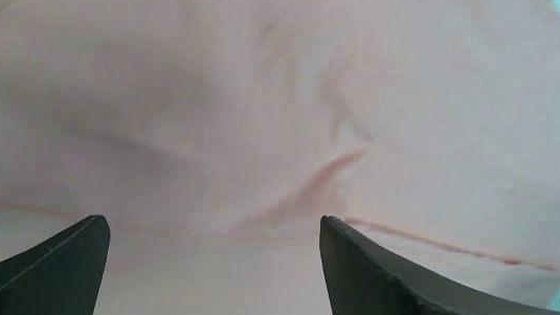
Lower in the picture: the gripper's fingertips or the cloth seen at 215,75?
The gripper's fingertips.
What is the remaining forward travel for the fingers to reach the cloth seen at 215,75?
~3.0 in.
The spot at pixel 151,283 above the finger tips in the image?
No.
